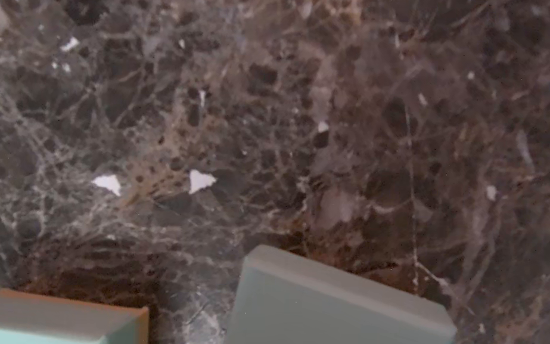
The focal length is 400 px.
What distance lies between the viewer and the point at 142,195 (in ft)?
0.413

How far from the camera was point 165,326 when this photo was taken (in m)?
0.126

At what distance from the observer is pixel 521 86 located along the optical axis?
0.105m

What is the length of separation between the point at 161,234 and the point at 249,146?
0.121ft

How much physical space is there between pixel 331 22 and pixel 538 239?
0.264 ft

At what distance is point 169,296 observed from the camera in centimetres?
12.5

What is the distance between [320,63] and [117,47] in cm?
5.8

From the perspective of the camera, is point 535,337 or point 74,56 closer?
point 535,337

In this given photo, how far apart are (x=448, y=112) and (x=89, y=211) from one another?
0.358ft

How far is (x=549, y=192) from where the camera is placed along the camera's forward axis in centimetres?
10.4

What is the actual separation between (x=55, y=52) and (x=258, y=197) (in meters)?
0.070

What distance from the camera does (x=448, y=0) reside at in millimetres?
108

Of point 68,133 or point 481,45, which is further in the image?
point 68,133

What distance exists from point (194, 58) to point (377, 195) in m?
0.063

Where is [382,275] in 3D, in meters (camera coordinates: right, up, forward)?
(0.032, -0.029, 0.113)

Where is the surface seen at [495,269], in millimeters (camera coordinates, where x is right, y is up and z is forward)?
(64, -26, 107)

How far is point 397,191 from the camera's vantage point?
0.112 metres

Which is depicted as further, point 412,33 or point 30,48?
point 30,48

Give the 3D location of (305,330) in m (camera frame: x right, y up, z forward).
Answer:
(0.007, -0.035, 0.089)

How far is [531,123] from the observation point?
0.105m

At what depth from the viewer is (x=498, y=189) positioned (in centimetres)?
10.7
